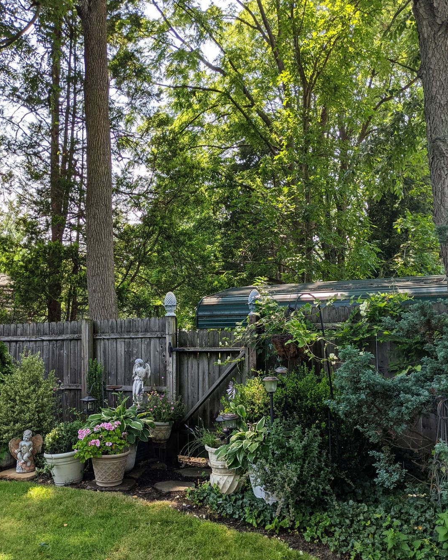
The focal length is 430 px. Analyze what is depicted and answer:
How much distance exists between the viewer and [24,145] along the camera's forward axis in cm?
1045

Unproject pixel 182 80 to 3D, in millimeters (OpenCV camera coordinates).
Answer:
(-1191, -5682, 12183)

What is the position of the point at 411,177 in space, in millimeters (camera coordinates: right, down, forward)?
(5140, -2814, 11718)

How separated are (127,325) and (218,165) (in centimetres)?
743

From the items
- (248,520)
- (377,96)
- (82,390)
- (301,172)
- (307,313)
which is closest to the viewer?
(248,520)

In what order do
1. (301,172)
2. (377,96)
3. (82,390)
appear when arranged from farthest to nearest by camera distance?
1. (377,96)
2. (301,172)
3. (82,390)

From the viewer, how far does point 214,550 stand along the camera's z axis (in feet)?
10.3

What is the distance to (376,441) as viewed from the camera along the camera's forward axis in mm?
3197

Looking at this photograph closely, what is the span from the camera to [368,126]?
43.5ft

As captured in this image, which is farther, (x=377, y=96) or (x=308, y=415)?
(x=377, y=96)

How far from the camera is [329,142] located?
10.2 m

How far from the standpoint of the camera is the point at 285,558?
2.97m

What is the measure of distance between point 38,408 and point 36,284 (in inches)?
205

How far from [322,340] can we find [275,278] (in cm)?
804

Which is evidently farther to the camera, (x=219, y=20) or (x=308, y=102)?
(x=219, y=20)

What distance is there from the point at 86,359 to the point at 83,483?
2082mm

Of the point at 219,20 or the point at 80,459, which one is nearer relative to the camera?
the point at 80,459

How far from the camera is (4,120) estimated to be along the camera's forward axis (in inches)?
398

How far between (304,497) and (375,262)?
7.74 metres

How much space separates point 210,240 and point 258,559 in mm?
11177

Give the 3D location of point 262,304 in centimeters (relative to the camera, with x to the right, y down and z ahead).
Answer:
(43, 27, 475)

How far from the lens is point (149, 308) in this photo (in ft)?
39.7

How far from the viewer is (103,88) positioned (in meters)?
8.30
